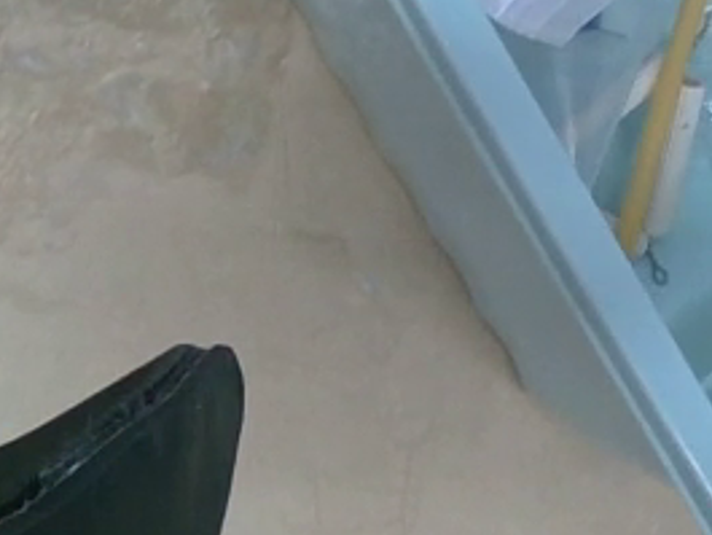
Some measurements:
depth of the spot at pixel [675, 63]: 0.34 m
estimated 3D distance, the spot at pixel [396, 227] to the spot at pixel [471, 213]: 0.07 m
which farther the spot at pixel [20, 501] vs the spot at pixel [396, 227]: The spot at pixel [396, 227]
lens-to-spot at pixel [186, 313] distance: 0.35 m
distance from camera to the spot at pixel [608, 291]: 0.22 m
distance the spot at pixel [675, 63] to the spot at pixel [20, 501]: 0.29 m
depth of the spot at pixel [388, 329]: 0.36 m
